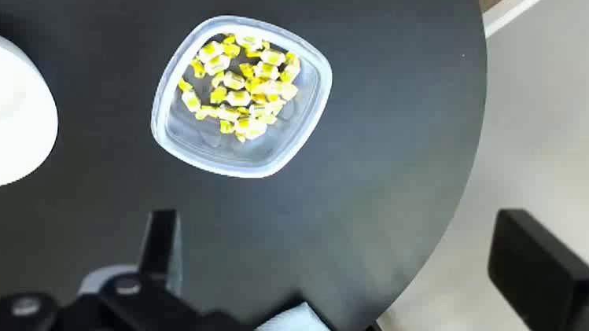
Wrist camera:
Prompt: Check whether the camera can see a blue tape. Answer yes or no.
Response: No

Prompt: Where in the image can you see any tub? It may not be in the frame, in which case answer 'absent'.
Response: (207, 145)

Prompt: how far between the surface at (280, 129) and the surface at (54, 64)
I need it in centimetres.
Response: 25.2 cm

Prompt: If I'm looking through this camera, how far away is the surface at (98, 134) (centimetres)?
Response: 62.4 cm

